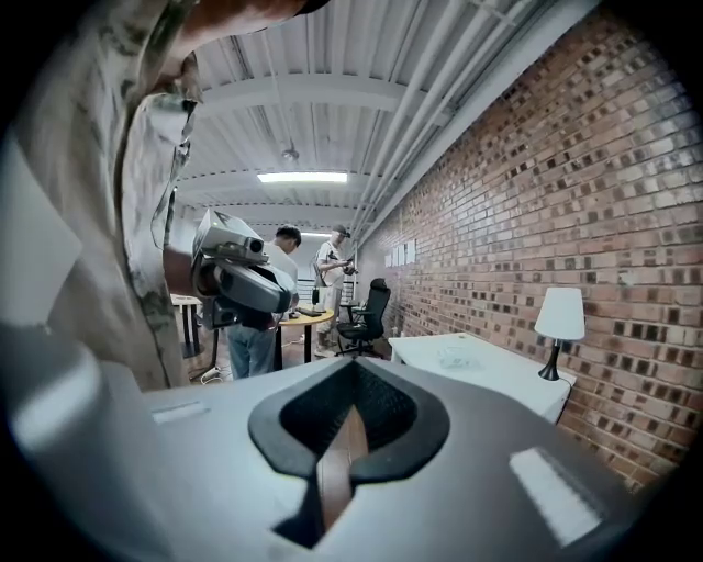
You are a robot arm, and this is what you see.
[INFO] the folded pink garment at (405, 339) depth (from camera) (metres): Folded pink garment not visible
[INFO] which farther the surface at (472, 321) or the surface at (370, 150): surface at (370, 150)
[INFO] ceiling strip light pixel: (301, 177)
